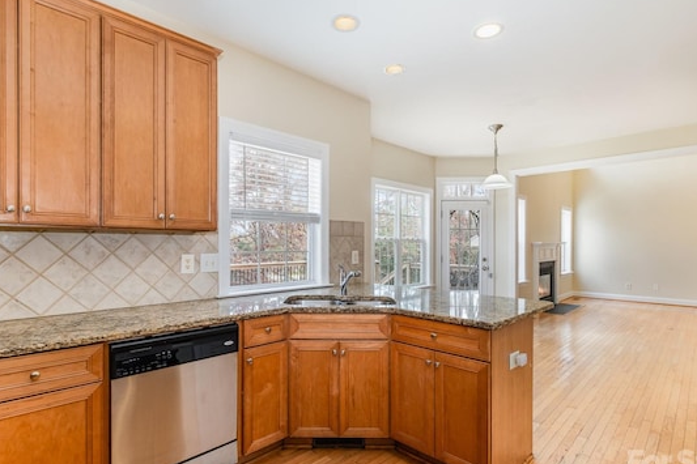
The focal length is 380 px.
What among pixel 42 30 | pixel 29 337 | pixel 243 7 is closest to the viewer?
pixel 29 337

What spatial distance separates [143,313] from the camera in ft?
6.79

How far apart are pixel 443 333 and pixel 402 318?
0.98ft

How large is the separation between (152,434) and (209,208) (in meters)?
1.29

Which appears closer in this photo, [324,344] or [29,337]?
[29,337]

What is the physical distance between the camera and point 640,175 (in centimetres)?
822

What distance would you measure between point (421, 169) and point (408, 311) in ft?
13.2

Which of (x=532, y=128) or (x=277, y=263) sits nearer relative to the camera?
(x=277, y=263)

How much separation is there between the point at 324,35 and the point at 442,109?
71.5 inches

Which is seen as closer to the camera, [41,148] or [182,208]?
[41,148]

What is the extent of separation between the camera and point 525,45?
9.00ft

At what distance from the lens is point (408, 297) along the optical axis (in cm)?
269

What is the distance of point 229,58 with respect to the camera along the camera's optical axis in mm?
2745

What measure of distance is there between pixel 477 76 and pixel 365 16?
4.28ft

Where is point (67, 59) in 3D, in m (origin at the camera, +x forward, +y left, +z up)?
(1.87, 1.38, 0.84)

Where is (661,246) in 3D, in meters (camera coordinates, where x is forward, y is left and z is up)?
(7.96, -6.52, -0.32)

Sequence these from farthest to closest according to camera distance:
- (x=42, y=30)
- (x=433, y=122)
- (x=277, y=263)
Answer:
1. (x=433, y=122)
2. (x=277, y=263)
3. (x=42, y=30)

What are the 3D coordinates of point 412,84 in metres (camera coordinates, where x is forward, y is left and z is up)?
(3.42, -0.57, 1.30)

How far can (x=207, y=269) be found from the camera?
2570mm

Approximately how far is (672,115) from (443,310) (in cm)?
391

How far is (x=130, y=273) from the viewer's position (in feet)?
7.34

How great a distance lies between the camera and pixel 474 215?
19.9 feet

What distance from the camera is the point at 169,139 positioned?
87.2 inches
